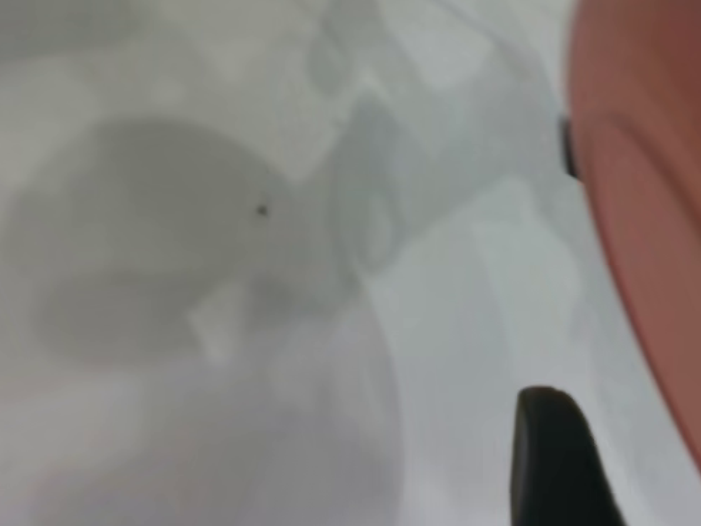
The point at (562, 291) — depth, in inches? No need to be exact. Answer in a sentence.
The camera is separated from the point at (562, 291) by 14 inches.
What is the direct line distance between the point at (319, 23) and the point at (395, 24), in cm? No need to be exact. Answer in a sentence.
Between the point at (319, 23) and the point at (395, 24), the distance is 4 centimeters.
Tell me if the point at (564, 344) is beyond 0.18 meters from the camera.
Yes.
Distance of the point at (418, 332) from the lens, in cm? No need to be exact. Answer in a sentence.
The depth of the point at (418, 332) is 31 centimeters.
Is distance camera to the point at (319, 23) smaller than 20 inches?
Yes.
